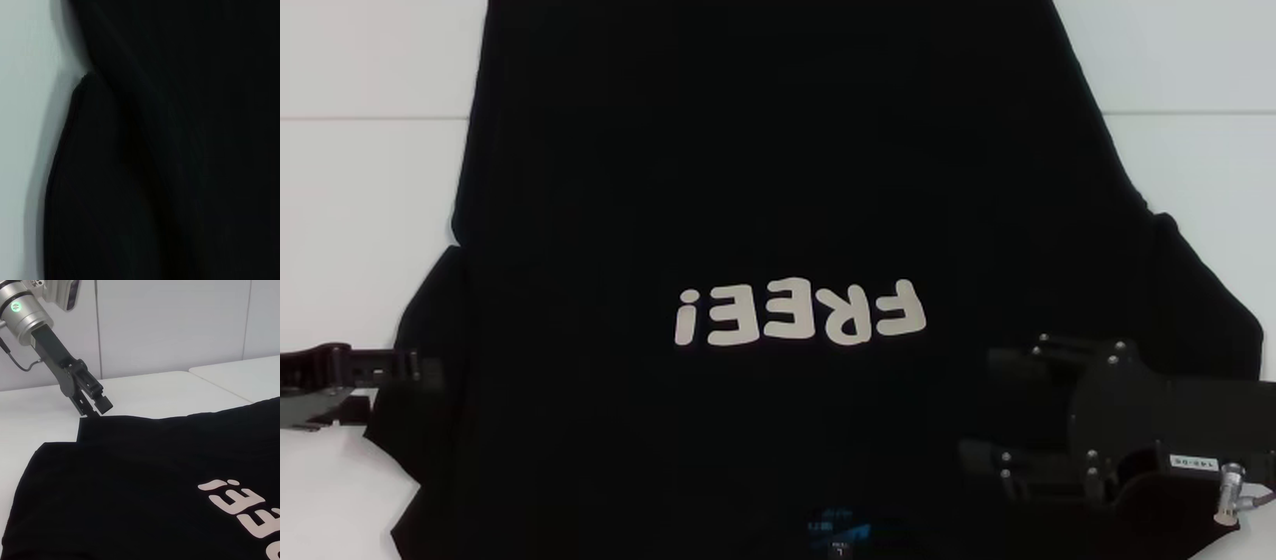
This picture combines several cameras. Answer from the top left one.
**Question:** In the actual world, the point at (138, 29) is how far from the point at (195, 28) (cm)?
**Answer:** 4.4 cm

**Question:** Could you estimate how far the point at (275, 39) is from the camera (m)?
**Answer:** 0.376 m

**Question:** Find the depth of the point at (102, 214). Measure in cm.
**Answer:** 23.6 cm

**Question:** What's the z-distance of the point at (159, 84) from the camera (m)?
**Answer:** 0.285 m

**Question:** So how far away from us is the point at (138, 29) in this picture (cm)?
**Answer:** 29.2 cm

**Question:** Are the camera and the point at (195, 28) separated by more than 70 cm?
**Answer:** nope

